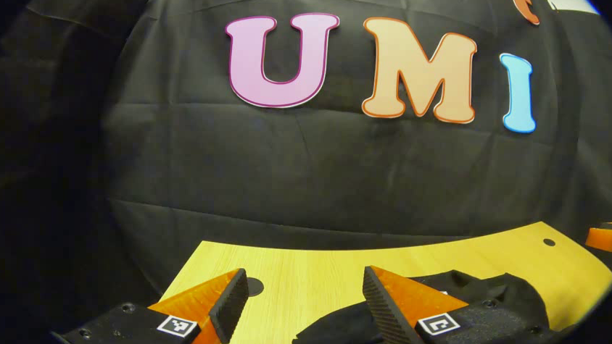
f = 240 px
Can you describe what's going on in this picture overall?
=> A two-fingered gripper with orange and black jaws reaches over a light yellow wood-grain surface, where a piece of black material lies. Behind it hangs a dark cloth decorated with large colourful letters, and the wide-angle lens makes everything look curved.
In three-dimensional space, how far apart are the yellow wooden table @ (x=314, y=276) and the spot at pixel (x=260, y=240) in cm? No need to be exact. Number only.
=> 27
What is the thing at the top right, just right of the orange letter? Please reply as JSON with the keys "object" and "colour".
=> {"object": "cut-out letter I", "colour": "blue"}
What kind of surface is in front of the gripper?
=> A light yellow wood-grain tabletop
